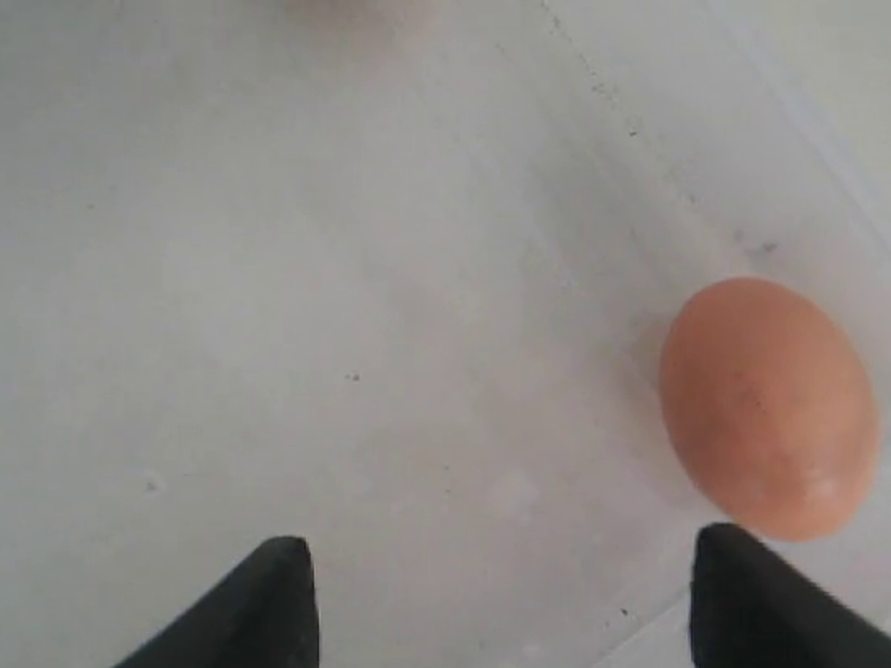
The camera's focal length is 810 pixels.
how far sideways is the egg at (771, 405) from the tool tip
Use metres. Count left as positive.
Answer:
-0.055
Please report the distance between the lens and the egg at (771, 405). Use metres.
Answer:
0.165
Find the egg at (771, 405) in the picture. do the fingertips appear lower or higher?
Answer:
lower
